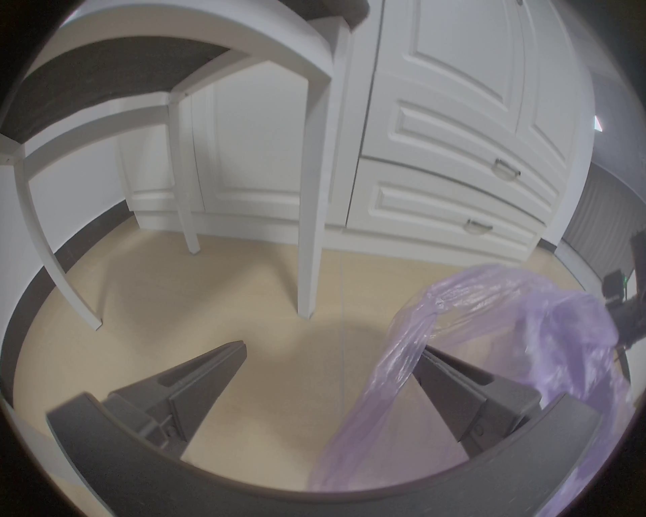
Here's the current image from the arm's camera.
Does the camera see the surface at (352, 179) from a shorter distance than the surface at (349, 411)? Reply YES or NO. NO
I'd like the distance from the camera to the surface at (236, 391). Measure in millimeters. 203
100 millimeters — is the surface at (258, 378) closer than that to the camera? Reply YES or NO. NO
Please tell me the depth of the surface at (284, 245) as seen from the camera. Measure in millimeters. 505
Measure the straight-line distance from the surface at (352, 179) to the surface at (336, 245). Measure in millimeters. 192
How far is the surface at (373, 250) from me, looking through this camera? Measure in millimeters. 502
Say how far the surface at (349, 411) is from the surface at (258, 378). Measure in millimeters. 144
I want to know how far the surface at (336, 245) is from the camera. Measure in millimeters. 500
